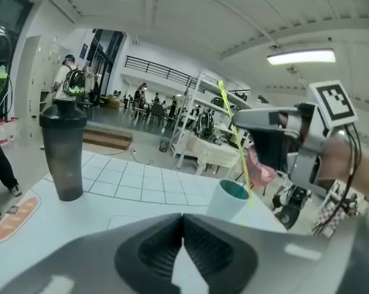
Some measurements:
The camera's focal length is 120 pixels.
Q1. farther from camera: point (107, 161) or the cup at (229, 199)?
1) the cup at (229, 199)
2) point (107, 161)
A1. 2

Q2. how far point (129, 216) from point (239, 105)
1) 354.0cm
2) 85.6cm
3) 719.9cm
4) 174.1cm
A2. 1

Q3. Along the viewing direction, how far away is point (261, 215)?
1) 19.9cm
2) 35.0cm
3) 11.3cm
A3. 2

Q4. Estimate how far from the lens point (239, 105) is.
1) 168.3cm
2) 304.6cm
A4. 2

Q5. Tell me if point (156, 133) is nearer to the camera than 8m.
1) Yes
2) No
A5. 1

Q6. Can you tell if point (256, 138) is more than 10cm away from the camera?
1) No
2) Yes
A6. 2

